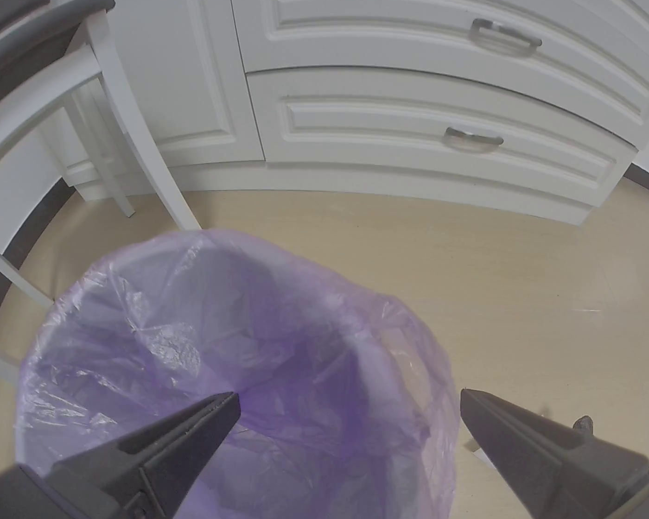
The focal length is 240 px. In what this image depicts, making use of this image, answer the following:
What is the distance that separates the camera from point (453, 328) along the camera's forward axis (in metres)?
0.326

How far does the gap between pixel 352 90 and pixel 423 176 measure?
22.0 cm

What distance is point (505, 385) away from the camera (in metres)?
0.260

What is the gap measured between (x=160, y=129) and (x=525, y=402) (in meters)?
0.841

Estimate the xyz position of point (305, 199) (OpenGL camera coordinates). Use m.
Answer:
(-0.042, 0.132, -0.529)

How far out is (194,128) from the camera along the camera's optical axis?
17.19 inches

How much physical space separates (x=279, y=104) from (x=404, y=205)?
0.318 meters

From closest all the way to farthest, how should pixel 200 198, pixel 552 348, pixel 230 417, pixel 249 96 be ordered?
pixel 230 417 → pixel 552 348 → pixel 249 96 → pixel 200 198

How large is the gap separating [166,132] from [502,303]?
2.454 feet

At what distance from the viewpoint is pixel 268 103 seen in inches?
15.18

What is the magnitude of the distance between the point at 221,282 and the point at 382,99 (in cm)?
38.6

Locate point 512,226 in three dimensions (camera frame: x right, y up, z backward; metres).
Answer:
(0.417, 0.081, -0.443)

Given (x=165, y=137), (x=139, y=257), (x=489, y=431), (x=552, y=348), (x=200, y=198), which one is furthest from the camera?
(x=200, y=198)

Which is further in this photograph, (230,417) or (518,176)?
(518,176)

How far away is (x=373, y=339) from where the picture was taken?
3.46 inches

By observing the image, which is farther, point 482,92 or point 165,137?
point 165,137

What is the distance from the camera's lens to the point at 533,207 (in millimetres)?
439

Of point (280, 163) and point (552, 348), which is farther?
point (280, 163)

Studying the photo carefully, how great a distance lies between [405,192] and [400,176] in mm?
44

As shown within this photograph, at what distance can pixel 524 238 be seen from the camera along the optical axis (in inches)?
16.53

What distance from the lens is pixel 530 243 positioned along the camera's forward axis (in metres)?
0.411

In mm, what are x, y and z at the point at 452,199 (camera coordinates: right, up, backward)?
(284, 138, -487)

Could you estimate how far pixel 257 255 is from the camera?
116 mm
